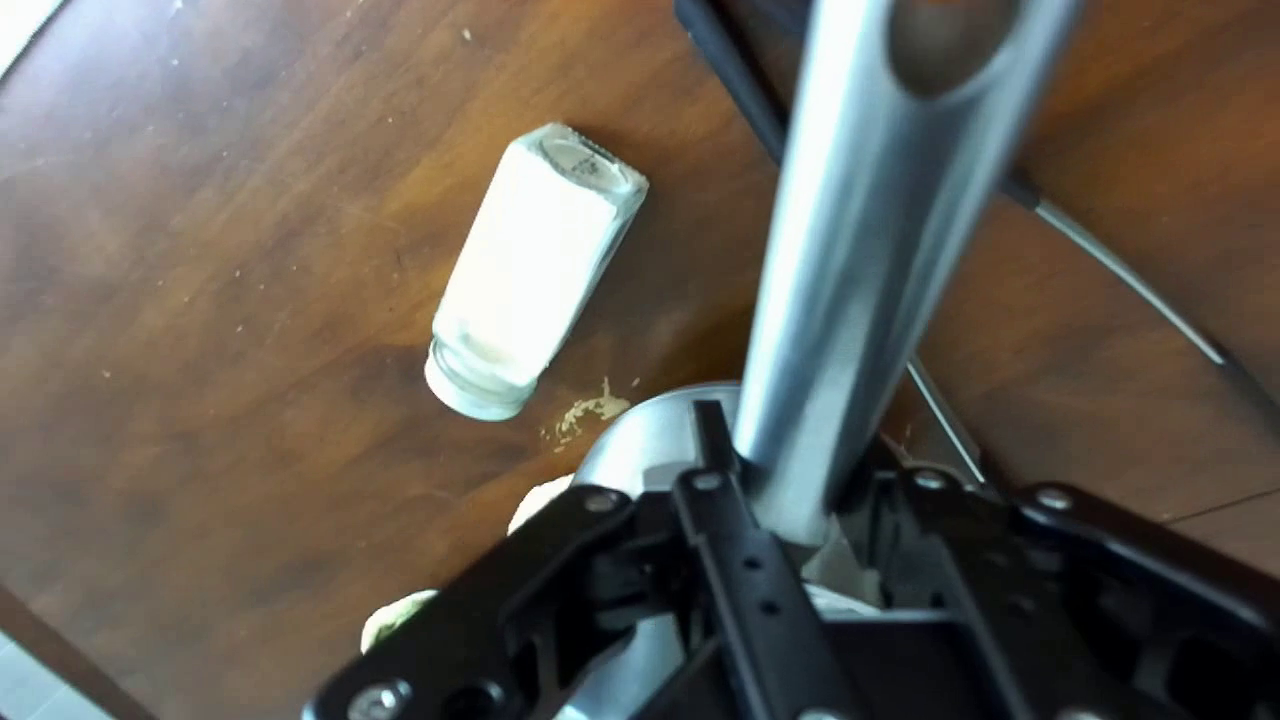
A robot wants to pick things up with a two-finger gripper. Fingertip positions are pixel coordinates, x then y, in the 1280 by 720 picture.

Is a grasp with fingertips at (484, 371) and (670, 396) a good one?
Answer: No

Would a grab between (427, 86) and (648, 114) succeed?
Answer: No

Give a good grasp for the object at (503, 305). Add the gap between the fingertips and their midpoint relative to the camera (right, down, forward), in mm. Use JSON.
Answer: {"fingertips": [[465, 229], [613, 321]], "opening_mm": 66, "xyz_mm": [-40, -33, 277]}

